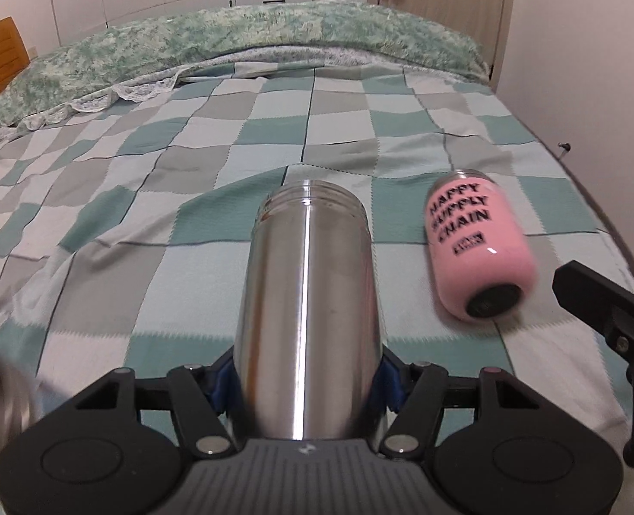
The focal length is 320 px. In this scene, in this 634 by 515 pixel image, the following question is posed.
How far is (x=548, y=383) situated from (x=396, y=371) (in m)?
0.18

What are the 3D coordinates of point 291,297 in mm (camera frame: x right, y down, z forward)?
(-10, 15, 119)

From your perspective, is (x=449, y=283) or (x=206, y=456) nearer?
(x=206, y=456)

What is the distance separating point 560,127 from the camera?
1.24 meters

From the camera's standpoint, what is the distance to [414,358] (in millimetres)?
217

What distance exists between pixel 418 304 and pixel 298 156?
0.24m

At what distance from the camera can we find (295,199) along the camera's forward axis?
5.96 inches

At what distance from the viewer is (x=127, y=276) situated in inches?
10.47

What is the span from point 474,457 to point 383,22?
0.89 metres

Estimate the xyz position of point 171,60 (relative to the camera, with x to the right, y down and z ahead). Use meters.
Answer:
(-0.357, -0.496, 0.635)

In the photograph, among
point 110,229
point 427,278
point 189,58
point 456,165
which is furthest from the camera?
point 189,58

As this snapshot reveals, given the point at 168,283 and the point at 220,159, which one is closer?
the point at 168,283

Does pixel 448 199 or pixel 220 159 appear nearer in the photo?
pixel 448 199

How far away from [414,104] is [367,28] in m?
0.31

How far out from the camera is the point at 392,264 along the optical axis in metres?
0.28

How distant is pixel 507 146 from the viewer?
1.342 ft

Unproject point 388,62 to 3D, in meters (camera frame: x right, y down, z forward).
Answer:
(0.173, -0.468, 0.659)

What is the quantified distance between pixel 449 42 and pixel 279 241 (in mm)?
879

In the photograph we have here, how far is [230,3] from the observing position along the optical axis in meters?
1.37

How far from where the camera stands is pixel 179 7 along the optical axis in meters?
1.35

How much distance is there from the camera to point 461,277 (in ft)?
0.68

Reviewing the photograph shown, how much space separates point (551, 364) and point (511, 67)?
215.4 centimetres

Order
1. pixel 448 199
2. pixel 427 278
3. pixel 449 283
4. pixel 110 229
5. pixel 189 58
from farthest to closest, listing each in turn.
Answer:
pixel 189 58
pixel 110 229
pixel 427 278
pixel 448 199
pixel 449 283
